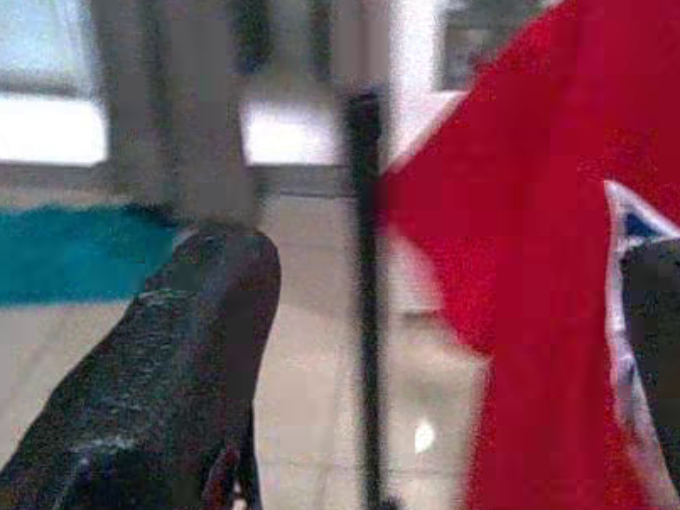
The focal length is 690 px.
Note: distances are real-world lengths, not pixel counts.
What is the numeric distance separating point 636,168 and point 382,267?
0.718 feet

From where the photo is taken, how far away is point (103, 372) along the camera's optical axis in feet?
0.226

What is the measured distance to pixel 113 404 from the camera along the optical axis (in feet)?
0.213

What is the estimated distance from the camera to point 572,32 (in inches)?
12.43

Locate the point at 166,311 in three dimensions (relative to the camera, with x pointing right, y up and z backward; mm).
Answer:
(-19, -6, -76)

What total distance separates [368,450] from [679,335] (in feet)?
1.876

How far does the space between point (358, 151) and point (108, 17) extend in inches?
34.44

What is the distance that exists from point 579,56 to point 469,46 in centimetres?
68.1

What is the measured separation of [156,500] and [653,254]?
66mm

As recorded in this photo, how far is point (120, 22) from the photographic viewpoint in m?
1.150

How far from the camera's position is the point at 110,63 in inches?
46.80

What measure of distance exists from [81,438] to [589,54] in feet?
1.004

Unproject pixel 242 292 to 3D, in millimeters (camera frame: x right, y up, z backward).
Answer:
(-12, -5, -85)

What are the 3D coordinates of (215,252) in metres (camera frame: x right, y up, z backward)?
(-0.016, 0.000, -0.089)

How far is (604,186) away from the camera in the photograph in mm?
332

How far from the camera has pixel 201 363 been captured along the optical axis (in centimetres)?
7.0

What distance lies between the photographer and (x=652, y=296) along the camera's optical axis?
0.288 ft

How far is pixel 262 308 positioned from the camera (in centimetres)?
9.4
